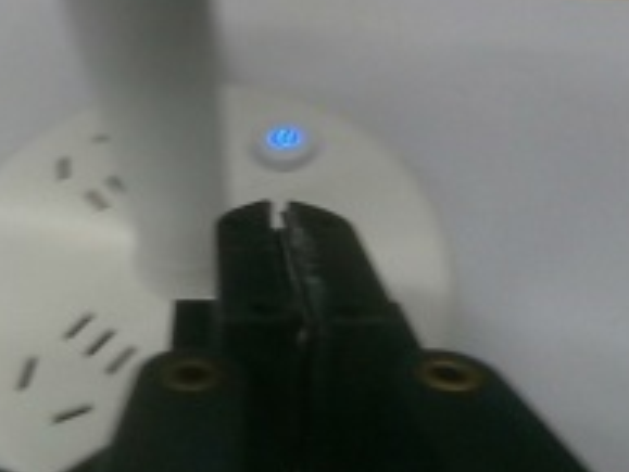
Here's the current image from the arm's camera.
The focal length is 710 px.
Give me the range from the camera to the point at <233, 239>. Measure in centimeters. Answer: 9.9 cm
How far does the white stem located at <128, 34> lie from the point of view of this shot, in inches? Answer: 3.9 in
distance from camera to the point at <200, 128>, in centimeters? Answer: 11.9 cm
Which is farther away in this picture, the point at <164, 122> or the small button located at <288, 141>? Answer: the small button located at <288, 141>
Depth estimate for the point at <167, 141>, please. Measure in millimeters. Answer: 119 mm
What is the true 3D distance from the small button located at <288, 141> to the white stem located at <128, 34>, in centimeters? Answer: 8.4 cm
